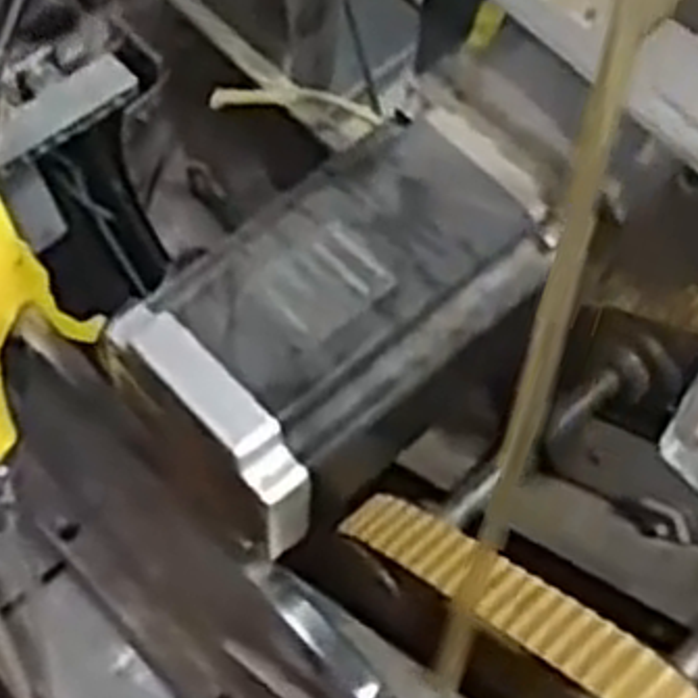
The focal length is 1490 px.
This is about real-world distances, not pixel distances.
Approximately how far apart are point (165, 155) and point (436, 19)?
266 millimetres

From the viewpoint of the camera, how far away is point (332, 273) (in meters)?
0.497

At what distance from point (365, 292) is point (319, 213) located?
0.112 ft

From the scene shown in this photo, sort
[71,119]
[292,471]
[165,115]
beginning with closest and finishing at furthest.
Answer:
[292,471] → [71,119] → [165,115]

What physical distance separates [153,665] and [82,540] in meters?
0.076

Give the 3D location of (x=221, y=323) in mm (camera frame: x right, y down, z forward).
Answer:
(-41, -8, 484)

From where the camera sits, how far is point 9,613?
2.561ft

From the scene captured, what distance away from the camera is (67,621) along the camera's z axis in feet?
2.588

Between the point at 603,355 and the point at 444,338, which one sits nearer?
the point at 444,338

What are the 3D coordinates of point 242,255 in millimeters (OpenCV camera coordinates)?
(-36, -31, 500)

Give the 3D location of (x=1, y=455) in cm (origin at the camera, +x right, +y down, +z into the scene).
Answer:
(-15.0, 4.6, 64.0)

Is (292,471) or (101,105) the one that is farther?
(101,105)

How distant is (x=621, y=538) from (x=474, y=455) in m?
0.089

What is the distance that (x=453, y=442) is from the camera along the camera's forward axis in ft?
2.239

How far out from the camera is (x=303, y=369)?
1.567 feet

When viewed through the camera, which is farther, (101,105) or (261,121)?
(261,121)

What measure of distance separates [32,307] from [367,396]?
0.619 ft

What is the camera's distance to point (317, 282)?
1.626 feet

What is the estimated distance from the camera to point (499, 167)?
0.511 meters

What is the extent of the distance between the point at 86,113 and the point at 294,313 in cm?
19.7

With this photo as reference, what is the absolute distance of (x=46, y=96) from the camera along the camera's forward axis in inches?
25.30

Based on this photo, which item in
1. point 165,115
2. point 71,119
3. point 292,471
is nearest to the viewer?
point 292,471

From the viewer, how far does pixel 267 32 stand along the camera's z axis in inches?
26.62
